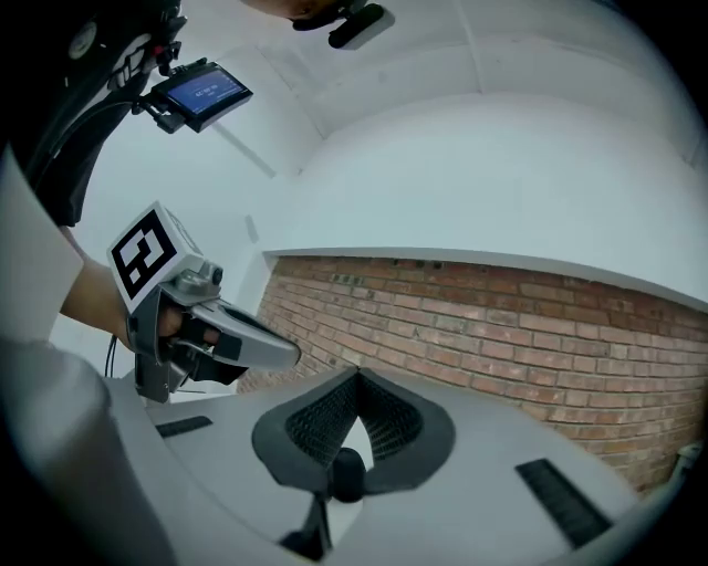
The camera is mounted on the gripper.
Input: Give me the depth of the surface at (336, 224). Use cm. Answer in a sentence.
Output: Along the camera's viewing axis, the surface at (336, 224) is 84.7cm out.
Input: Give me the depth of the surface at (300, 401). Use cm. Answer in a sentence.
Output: Along the camera's viewing axis, the surface at (300, 401) is 6.6cm out.
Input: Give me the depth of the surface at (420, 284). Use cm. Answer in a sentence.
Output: Along the camera's viewing axis, the surface at (420, 284) is 67.5cm out.
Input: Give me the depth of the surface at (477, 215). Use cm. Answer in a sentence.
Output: Along the camera's viewing axis, the surface at (477, 215) is 49.8cm out.
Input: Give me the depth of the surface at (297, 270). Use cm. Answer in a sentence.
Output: Along the camera's viewing axis, the surface at (297, 270) is 114.2cm out.
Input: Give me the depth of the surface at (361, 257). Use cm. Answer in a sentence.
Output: Along the camera's viewing axis, the surface at (361, 257) is 88.7cm out.
